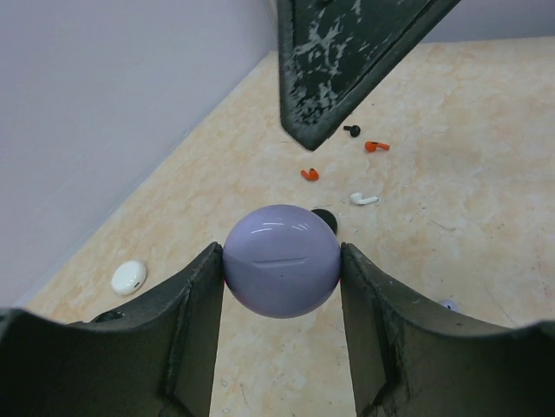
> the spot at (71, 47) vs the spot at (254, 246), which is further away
the spot at (71, 47)
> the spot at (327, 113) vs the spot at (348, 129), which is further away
the spot at (348, 129)
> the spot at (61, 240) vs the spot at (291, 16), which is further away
the spot at (61, 240)
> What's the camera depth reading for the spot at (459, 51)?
about 52.6 cm
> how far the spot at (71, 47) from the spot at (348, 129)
about 43.4 cm
